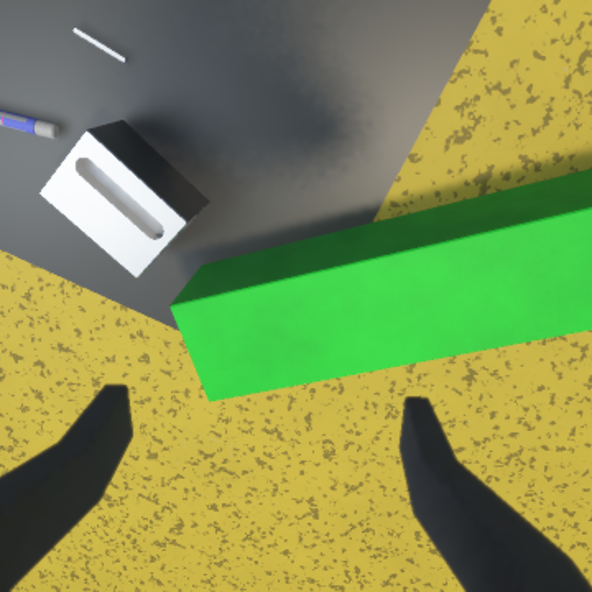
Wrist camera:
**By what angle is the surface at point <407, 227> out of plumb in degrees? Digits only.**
0

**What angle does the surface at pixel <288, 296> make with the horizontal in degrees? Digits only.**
0

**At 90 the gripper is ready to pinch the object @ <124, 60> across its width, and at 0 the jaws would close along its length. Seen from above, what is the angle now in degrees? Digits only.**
29

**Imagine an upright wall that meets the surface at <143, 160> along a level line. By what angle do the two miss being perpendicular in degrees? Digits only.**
90

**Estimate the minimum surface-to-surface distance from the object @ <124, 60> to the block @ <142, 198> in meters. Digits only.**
0.032

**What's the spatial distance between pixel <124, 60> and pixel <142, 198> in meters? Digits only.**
0.084

